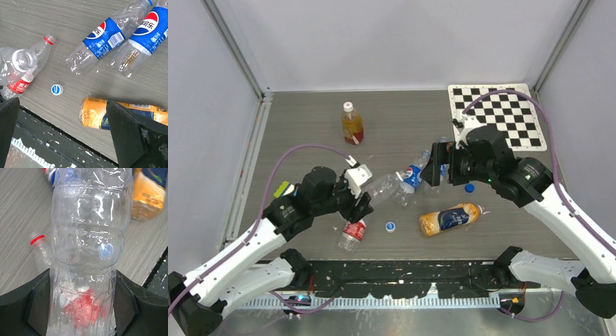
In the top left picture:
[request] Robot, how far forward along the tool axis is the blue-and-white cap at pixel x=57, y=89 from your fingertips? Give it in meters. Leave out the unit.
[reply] 0.177
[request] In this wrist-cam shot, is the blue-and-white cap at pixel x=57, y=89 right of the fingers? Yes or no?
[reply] No.
